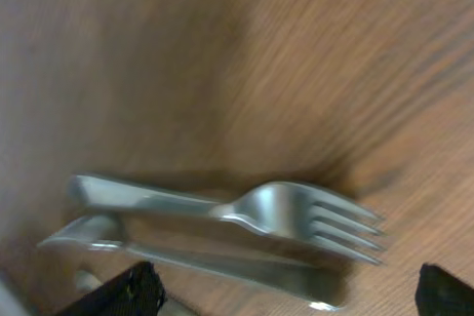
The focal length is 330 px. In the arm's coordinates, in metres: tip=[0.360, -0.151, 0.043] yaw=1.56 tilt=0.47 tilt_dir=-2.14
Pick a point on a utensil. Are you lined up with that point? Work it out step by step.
Utensil: at (96, 231)
Going straight down, the gripper lands at: (334, 218)
Gap right in the image: about -0.131 m
Gap up in the image: about -0.023 m
Image right, in the arm's axes = (cos(yaw), sin(yaw)) = (cos(1.56), sin(1.56)) = (0.011, 1.000)
Image up, in the arm's axes = (-sin(yaw), cos(yaw)) = (-1.000, 0.011)
Move = gap right * image right + gap up * image up = -0.131 * (0.011, 1.000) + (-0.023) * (-1.000, 0.011) = (0.022, -0.131) m
New position = tip + move = (0.360, -0.151) + (0.022, -0.131) = (0.382, -0.282) m
Length of the move = sqrt(0.022^2 + (-0.131)^2) = 0.133 m
Lined up (within 0.02 m)? 0.133 >= 0.02, so no
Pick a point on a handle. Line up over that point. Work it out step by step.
Handle: at (103, 193)
Going straight down, the gripper lands at: (334, 218)
Gap right in the image: about -0.138 m
Gap up in the image: about -0.005 m (measured in the arm's xy plane; from this camera angle, the point appears above the landing spot)
Image right, in the arm's axes = (cos(yaw), sin(yaw)) = (cos(1.56), sin(1.56)) = (0.011, 1.000)
Image up, in the arm's axes = (-sin(yaw), cos(yaw)) = (-1.000, 0.011)
Move = gap right * image right + gap up * image up = -0.138 * (0.011, 1.000) + (-0.005) * (-1.000, 0.011) = (0.003, -0.138) m
New position = tip + move = (0.360, -0.151) + (0.003, -0.138) = (0.363, -0.289) m
Length of the move = sqrt(0.003^2 + (-0.138)^2) = 0.138 m
Lined up before the move (within 0.02 m)? 0.138 >= 0.02, so no
